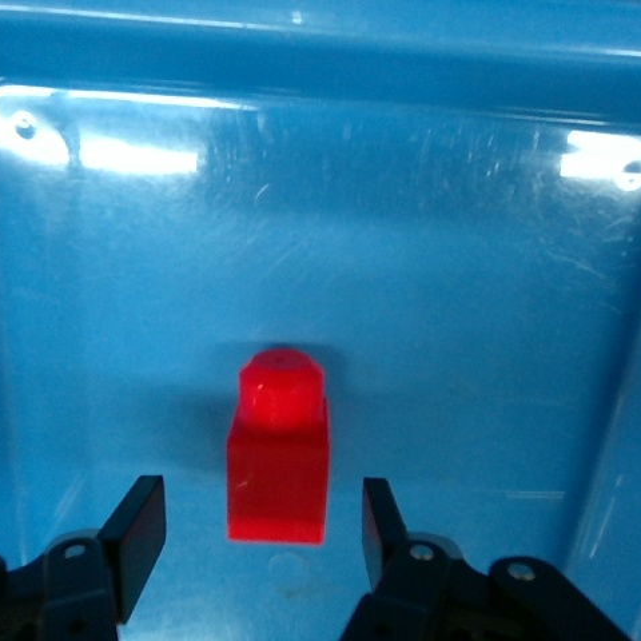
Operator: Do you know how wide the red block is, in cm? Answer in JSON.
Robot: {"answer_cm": 3.0}
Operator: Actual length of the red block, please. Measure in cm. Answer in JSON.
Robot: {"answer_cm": 6.0}
